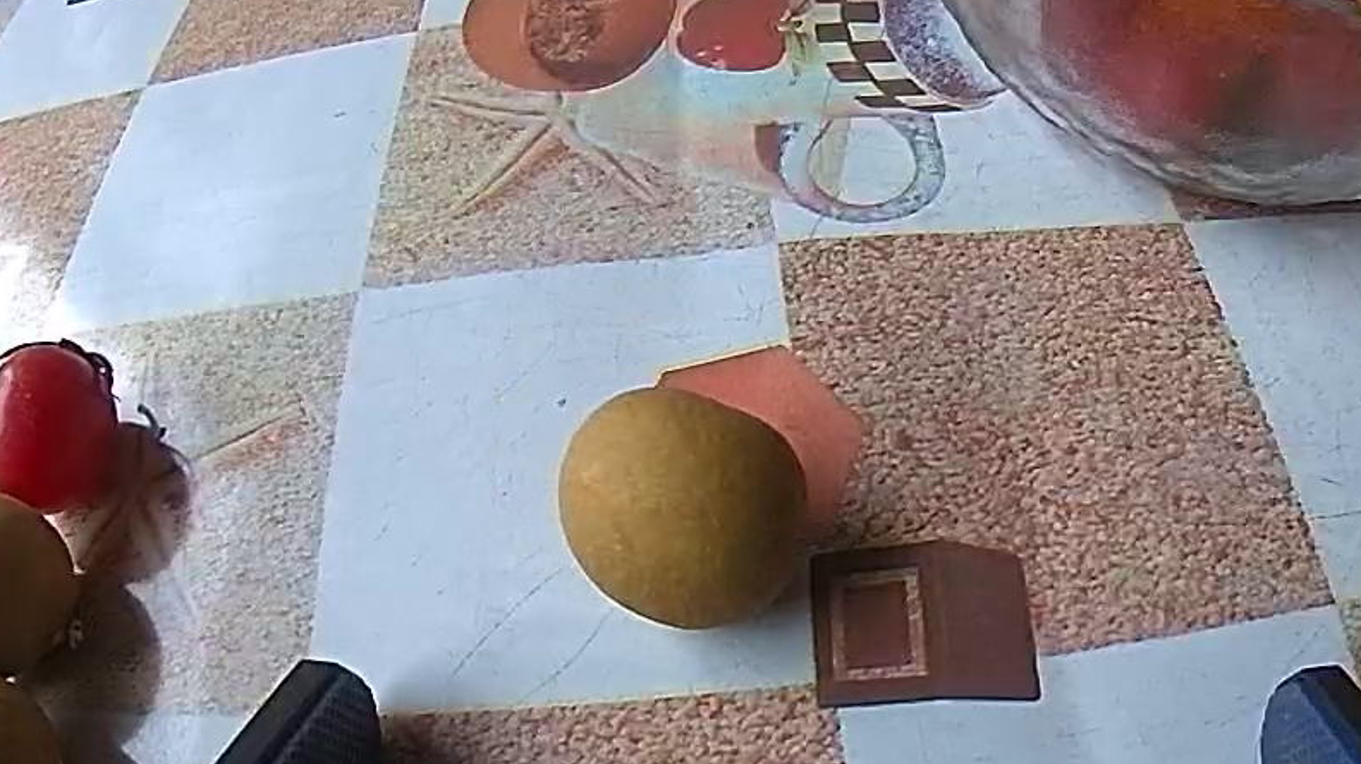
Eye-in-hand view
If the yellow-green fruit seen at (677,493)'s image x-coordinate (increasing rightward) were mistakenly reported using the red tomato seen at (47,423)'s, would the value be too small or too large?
too small
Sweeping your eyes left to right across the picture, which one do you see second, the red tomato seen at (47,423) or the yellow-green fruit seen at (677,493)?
the yellow-green fruit
